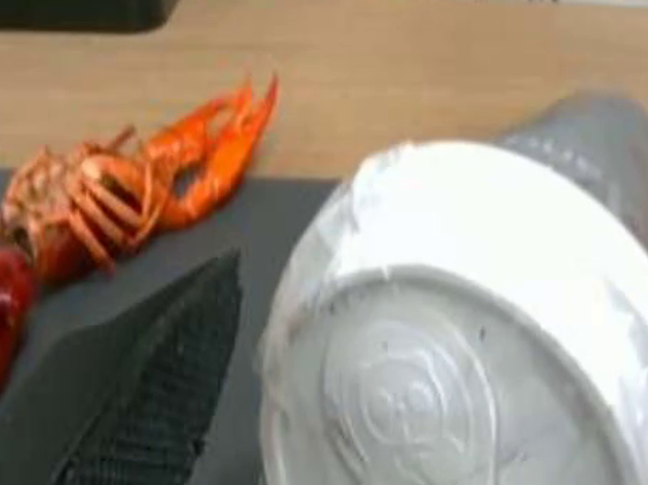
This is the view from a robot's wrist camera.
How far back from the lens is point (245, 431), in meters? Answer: 0.21 m
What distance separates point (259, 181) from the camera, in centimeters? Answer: 31 cm
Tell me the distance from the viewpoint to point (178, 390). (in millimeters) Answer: 106 mm
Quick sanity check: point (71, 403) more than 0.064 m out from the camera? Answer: yep
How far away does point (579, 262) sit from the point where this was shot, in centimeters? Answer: 10 cm
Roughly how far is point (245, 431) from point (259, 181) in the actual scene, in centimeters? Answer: 12 cm
